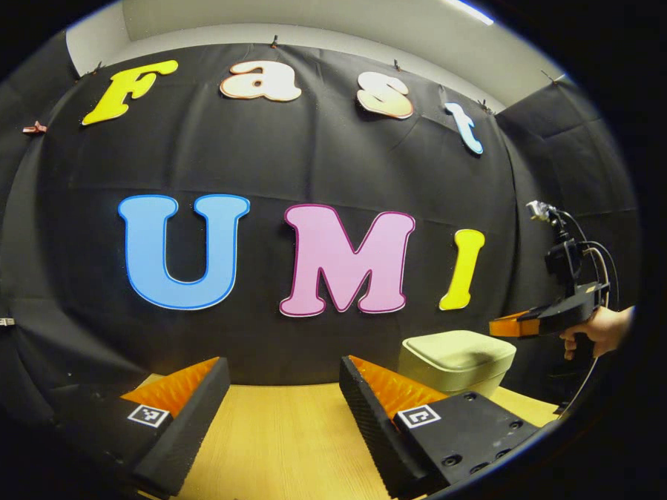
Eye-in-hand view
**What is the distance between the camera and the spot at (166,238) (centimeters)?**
about 45.8 cm

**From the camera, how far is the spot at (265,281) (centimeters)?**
about 53.5 cm

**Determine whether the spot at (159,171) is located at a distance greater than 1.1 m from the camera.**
no

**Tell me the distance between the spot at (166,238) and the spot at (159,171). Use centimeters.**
about 20.0 cm

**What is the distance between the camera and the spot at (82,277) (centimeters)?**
about 37.1 cm

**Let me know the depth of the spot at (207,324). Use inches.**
about 19.7 in

